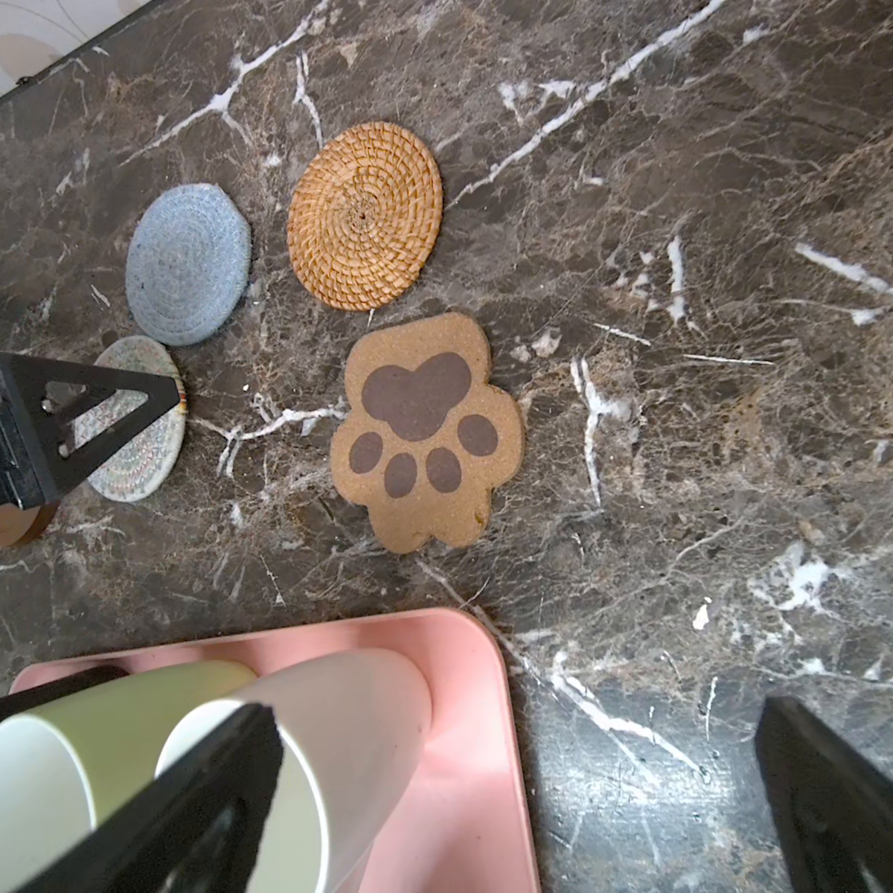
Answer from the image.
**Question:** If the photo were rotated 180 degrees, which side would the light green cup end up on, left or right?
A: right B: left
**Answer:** A

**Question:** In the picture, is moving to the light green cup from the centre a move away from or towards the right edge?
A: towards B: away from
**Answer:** B

